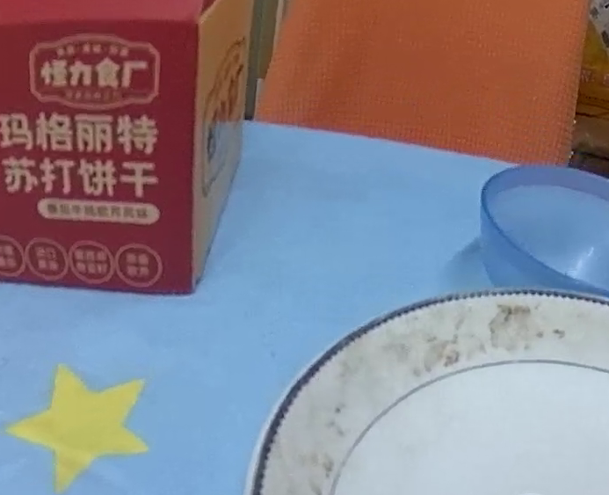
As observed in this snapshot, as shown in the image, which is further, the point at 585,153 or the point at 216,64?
the point at 585,153

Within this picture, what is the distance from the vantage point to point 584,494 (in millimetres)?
160

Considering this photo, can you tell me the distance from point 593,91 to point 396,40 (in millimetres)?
505

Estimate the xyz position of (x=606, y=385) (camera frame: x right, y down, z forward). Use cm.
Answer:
(9.3, 4.2, 18.4)

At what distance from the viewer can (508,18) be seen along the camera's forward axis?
0.72 meters

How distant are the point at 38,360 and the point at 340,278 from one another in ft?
0.42

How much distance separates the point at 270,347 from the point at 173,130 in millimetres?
86

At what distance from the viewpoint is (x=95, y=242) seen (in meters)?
0.25

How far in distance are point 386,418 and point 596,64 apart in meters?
1.08

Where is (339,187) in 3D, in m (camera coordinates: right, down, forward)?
(0.018, -0.031, 0.341)

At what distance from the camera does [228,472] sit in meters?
0.19

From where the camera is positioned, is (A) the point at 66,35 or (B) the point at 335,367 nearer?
(B) the point at 335,367

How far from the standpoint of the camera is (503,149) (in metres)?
0.76

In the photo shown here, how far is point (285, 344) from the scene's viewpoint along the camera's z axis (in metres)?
0.24

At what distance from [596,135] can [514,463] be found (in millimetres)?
1000

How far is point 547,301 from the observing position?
0.19 meters

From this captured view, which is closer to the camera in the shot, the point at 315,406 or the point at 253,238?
the point at 315,406

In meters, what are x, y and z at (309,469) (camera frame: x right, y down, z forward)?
(0.000, 0.051, 0.147)

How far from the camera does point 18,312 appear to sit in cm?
24.5

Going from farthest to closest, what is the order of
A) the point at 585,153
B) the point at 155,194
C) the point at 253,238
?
the point at 585,153 → the point at 253,238 → the point at 155,194

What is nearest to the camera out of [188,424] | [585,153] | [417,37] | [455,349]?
[455,349]

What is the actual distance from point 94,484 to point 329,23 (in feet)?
2.25

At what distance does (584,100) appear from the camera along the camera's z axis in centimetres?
107.3
